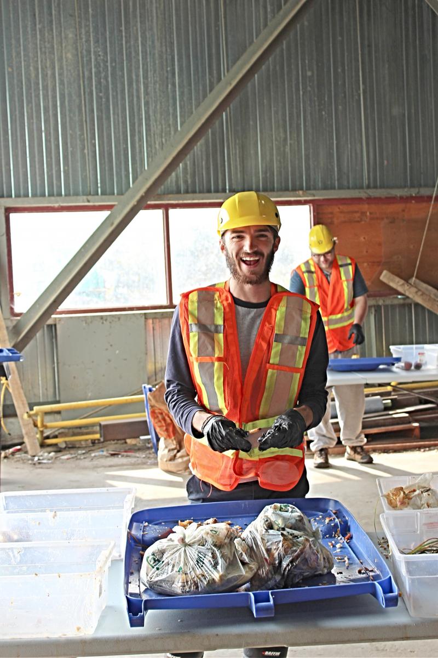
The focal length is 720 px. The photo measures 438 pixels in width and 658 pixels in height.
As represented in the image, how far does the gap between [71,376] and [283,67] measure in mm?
4947

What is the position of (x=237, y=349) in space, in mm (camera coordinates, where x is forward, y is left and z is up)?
(2771, -73, -79)

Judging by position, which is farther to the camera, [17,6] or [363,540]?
[17,6]

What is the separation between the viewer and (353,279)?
23.4 ft

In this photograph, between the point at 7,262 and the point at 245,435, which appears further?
the point at 7,262

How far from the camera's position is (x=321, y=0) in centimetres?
969

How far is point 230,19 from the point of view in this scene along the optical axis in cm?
941

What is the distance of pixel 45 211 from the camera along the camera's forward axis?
360 inches

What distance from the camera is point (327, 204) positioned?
9898 millimetres

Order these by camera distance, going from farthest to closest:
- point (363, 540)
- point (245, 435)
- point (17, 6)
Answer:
point (17, 6)
point (245, 435)
point (363, 540)

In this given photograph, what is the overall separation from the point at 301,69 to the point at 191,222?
2.53 metres

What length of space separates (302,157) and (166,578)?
340 inches

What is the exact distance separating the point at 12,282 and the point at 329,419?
4.42m

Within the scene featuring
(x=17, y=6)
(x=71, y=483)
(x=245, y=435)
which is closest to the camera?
(x=245, y=435)

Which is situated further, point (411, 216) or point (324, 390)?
point (411, 216)

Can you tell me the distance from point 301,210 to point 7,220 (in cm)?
388

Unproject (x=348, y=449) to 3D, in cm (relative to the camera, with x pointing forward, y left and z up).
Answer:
(752, -135, -125)

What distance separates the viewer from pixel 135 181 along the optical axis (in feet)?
28.0

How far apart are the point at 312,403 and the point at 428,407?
6.43m

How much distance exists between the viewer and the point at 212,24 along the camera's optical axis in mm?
9383

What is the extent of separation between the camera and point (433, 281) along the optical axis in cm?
1023

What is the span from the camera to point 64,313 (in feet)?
30.5

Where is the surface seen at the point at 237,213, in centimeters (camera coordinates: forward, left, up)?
(274, -7, 44)
